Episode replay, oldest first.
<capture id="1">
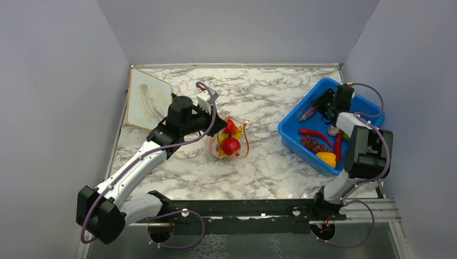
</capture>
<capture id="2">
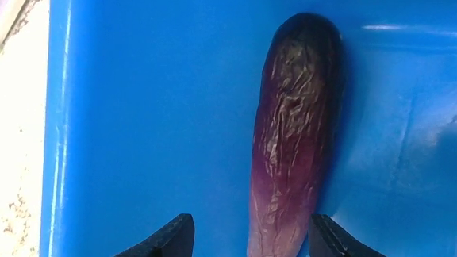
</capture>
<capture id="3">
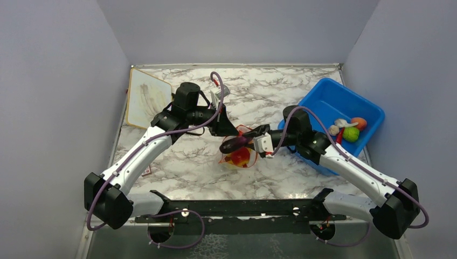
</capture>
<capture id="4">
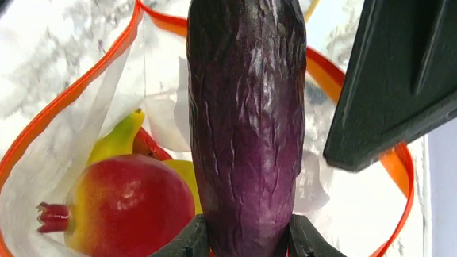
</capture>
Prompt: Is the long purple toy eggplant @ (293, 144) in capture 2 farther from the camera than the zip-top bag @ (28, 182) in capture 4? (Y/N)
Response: N

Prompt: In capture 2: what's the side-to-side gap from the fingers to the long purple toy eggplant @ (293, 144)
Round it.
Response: right: 2cm

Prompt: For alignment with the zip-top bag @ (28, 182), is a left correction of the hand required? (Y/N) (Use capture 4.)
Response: Y

